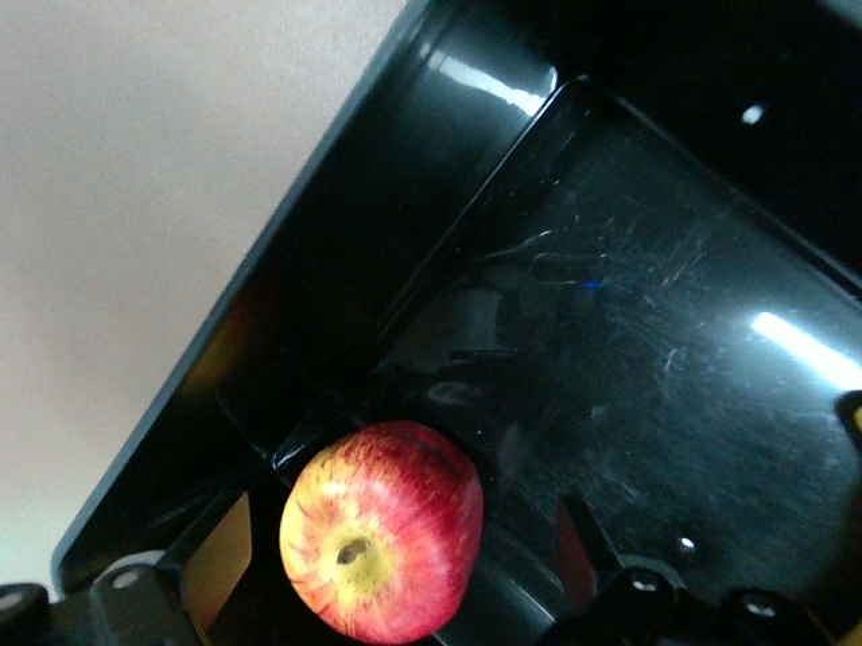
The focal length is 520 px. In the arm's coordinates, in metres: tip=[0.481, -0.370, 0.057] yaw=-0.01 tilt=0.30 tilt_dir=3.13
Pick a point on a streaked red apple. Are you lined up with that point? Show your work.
Streaked red apple: at (381, 530)
Spot straight below the gripper: (402, 525)
Error right in the picture ≈ -0.007 m
Error up in the picture ≈ -0.001 m
Picture right, in the arm's axes = (cos(yaw), sin(yaw)) = (cos(-0.01), sin(-0.01)) = (1.000, -0.010)
Picture up, in the arm's axes = (-sin(yaw), cos(yaw)) = (0.010, 1.000)
Move = error right × picture right + error up × picture up = -0.007 × (1.000, -0.010) + (-0.001) × (0.010, 1.000) = (-0.007, -0.001) m
New position = tip + move = (0.481, -0.370) + (-0.007, -0.001) = (0.474, -0.371) m
Length of the move = √((-0.007)² + (-0.001)²) = 0.007 m
Lined up (within 0.02 m)? 0.007 < 0.02, so yes
